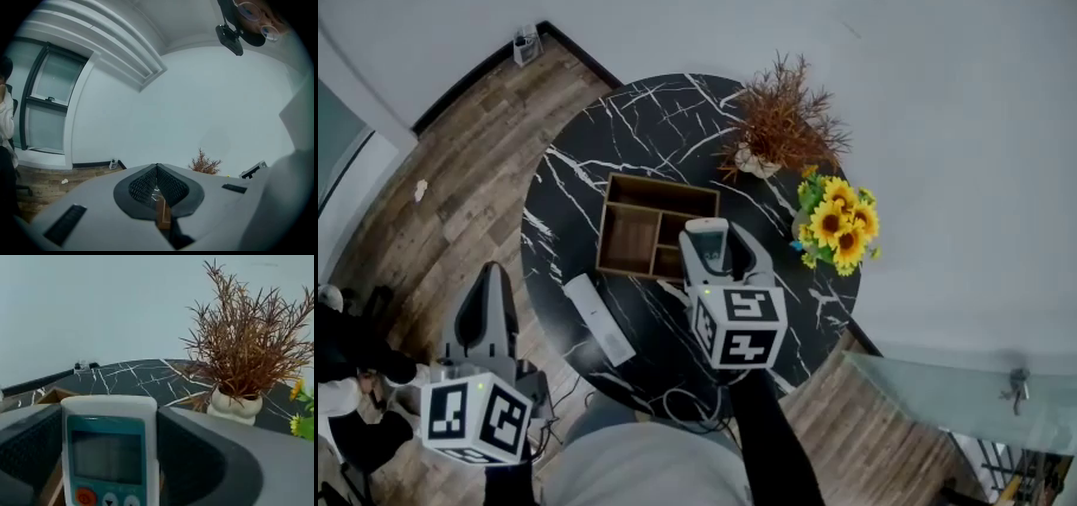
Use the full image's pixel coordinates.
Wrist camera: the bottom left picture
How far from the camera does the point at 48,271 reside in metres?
0.965

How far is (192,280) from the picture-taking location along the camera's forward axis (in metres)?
0.553

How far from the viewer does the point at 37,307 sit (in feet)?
3.475

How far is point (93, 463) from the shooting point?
4.38 inches

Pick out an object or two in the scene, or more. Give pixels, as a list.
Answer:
- white remote control (110, 492)

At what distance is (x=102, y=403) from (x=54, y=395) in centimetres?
19.4

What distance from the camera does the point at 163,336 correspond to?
788mm

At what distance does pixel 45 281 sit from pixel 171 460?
55.97 inches

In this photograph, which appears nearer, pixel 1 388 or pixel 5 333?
pixel 5 333

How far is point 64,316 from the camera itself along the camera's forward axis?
1.237m

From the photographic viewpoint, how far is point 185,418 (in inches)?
4.01

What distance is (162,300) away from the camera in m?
0.696

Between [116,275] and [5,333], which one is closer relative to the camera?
[116,275]

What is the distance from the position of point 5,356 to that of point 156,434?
5.097ft

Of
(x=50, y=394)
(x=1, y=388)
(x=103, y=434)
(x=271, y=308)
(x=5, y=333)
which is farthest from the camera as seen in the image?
(x=1, y=388)

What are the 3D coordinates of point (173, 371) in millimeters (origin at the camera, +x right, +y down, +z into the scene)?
(49, -25, 531)

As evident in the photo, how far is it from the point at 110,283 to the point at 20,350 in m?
0.935

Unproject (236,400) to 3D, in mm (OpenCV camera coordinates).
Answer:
(133, 36, 311)
